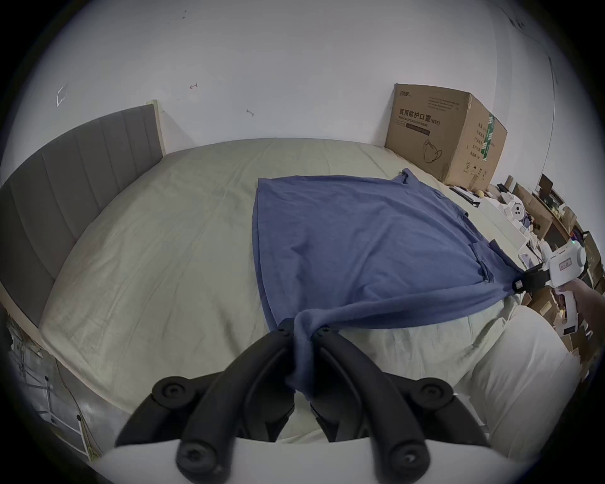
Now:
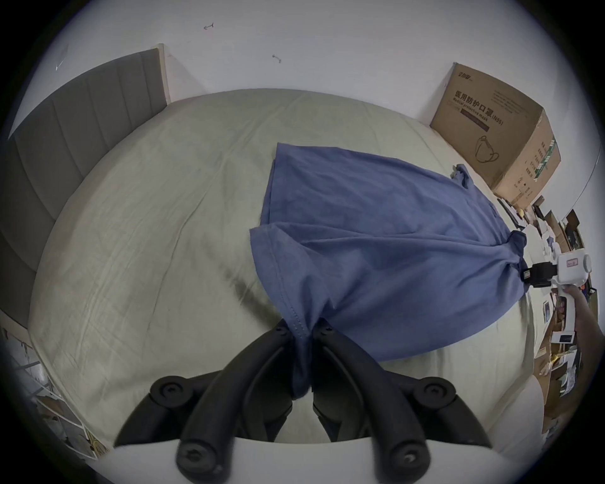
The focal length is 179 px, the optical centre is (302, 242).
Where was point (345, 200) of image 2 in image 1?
[303, 202]
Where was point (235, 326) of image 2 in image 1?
[243, 262]
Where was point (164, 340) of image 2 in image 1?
[197, 278]
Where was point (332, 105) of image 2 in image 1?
[296, 146]
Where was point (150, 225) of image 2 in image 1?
[182, 227]
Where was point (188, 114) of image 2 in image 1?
[187, 163]
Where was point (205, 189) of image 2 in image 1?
[216, 206]
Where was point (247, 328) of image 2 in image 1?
[250, 262]
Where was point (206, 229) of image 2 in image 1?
[222, 224]
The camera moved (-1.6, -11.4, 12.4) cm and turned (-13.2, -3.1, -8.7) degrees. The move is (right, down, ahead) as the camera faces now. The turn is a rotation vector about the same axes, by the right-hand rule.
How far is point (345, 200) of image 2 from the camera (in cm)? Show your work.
Same point in image 1: (303, 202)
Lens distortion: small
With the camera's turn undone = (303, 202) rotated by (13.2, 3.1, 8.7) degrees = (323, 157)
Shift in y = 157 - 200 = -43 px
Pixels from centre = 157 - 242 = -85 px
Depth = (focal length * move down - pixels from centre * move ahead) / shift = (179 * (-11.4) - (-85) * 12.4) / (-43) = (-2040.6 - (-1054)) / (-43) = -986.6 / (-43) = 22.9 cm
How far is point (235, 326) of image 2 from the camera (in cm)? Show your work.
Same point in image 1: (243, 262)
Lens distortion: too large to triangulate
Depth: about 13.4 cm
